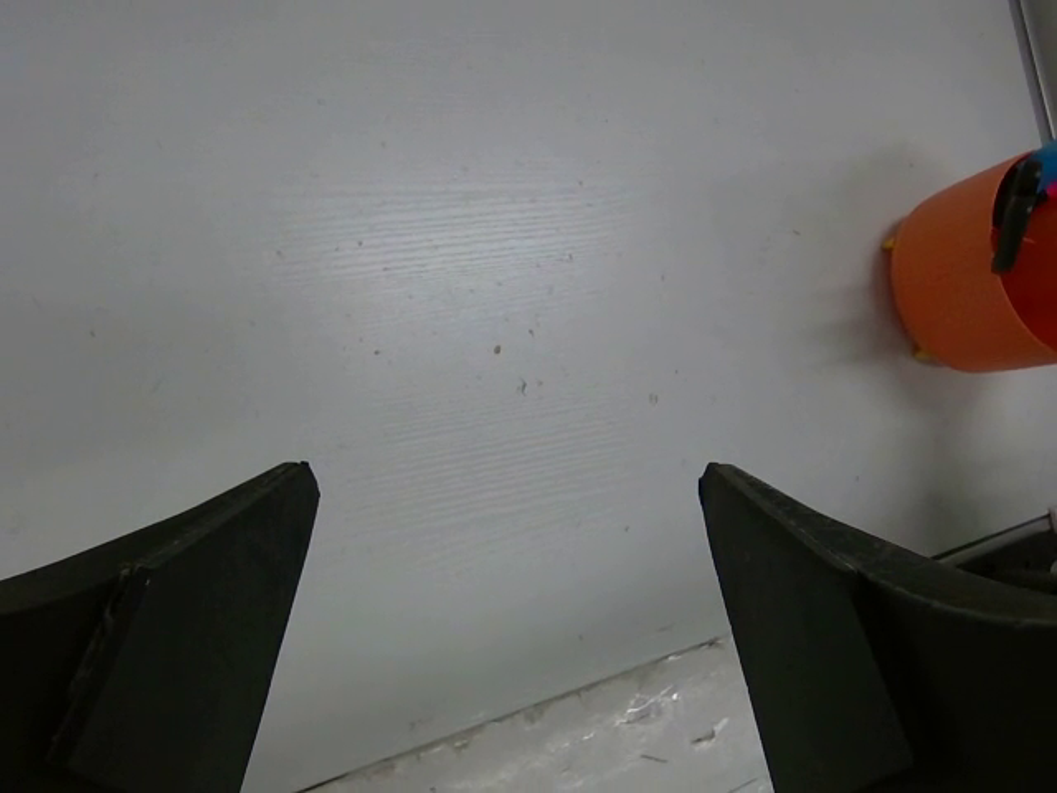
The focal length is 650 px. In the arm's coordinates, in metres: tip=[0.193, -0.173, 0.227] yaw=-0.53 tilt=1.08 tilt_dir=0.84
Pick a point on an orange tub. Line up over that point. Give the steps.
Orange tub: at (978, 321)
Spot straight below the gripper: (385, 494)
Error right in the image ≈ 0.378 m
Error up in the image ≈ 0.112 m
Image right, in the arm's axes = (cos(yaw), sin(yaw)) = (cos(-0.53), sin(-0.53)) = (0.863, -0.506)
Image up, in the arm's axes = (-sin(yaw), cos(yaw)) = (0.506, 0.863)
Move = error right × image right + error up × image up = 0.378 × (0.863, -0.506) + 0.112 × (0.506, 0.863) = (0.383, -0.095) m
Target = tip + move = (0.193, -0.173) + (0.383, -0.095) = (0.576, -0.268) m
Distance to move = √(0.383² + (-0.095)²) = 0.395 m
Lined up already (within 0.02 m)? 0.395 ≥ 0.02, so no
